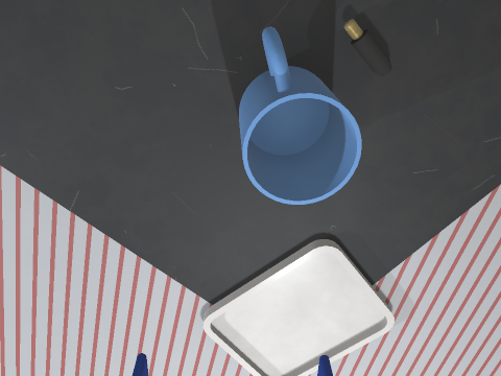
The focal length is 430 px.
If I want the fingers aimed exactly at the mug, how do I shift them without going forward?
Options: right 0.051 m, up 0.001 m | left 0.051 m, up 0.001 m
Answer: right 0.051 m, up 0.001 m
How far left or right of the fingertips is the tray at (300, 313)?
Options: right 0.068 m | left 0.068 m
Answer: right 0.068 m
Break down the path from the hand to the surface at (358, 77) into its three gripper-frame parts.
Options: right 0.099 m, down 0.045 m, forward 0.244 m | left 0.099 m, up 0.045 m, forward 0.244 m | right 0.099 m, up 0.045 m, forward 0.244 m | left 0.099 m, down 0.045 m, forward 0.244 m
Answer: right 0.099 m, up 0.045 m, forward 0.244 m
Would moving the gripper 0.4 m in its pointing direction leave it still before the mug?
Options: Yes | No
Answer: No
